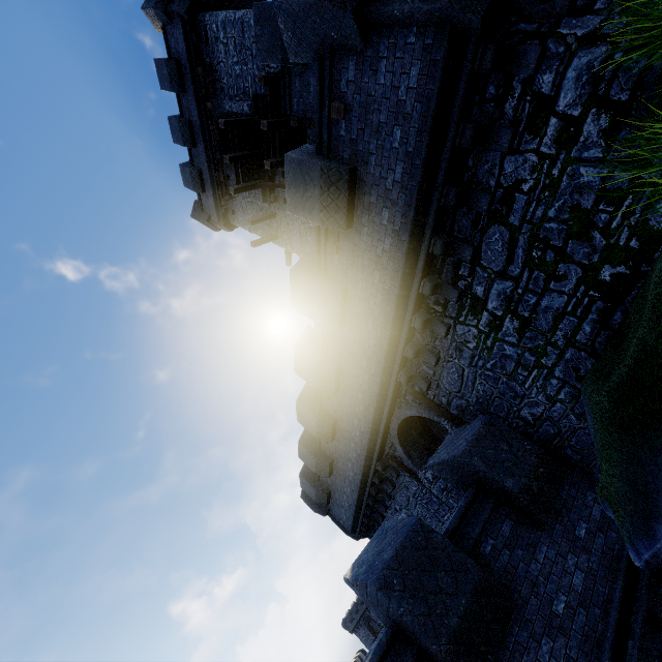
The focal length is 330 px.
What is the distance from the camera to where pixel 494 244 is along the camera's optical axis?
20.8 ft

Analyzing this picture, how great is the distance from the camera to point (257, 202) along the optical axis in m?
18.4

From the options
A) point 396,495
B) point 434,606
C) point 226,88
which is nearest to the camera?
point 434,606

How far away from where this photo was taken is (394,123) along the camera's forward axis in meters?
6.11

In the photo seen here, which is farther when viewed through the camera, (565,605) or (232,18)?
(232,18)

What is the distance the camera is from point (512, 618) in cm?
521

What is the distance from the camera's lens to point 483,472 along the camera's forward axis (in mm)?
6594

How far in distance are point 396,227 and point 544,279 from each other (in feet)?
9.82

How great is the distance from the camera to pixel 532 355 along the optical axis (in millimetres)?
6832

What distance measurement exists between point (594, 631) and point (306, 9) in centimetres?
1116

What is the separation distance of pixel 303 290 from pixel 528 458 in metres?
6.73

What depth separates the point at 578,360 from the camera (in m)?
6.26

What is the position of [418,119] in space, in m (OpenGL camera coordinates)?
(1.53, 3.70, -5.80)

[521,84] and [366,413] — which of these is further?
[366,413]

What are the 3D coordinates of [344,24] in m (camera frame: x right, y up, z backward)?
(0.23, 5.15, -5.56)

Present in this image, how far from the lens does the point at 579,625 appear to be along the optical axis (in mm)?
5172

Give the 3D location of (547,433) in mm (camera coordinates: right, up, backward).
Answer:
(4854, -2305, -7414)

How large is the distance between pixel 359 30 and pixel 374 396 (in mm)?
8671

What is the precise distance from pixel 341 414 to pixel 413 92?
9883mm

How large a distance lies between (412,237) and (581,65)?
11.2ft

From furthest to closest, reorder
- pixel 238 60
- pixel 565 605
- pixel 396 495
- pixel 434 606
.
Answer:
pixel 238 60
pixel 396 495
pixel 565 605
pixel 434 606

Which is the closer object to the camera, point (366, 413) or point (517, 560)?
point (517, 560)

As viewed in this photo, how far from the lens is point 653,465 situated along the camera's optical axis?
3.30 meters
